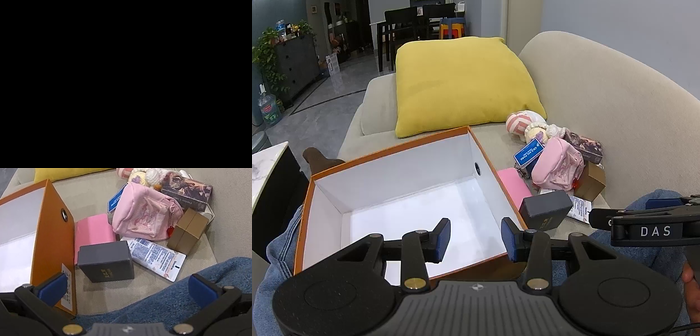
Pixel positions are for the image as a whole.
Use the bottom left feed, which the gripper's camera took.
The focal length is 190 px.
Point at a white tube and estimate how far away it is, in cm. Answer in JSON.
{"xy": [157, 259], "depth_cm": 32.0}
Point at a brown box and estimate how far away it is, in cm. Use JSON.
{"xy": [187, 229], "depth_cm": 31.2}
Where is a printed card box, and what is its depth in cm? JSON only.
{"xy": [187, 191], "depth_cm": 33.4}
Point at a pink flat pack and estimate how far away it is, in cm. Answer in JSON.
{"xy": [94, 229], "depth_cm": 37.2}
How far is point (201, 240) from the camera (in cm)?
36.8
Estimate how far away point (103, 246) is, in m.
0.289
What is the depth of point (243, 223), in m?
0.263
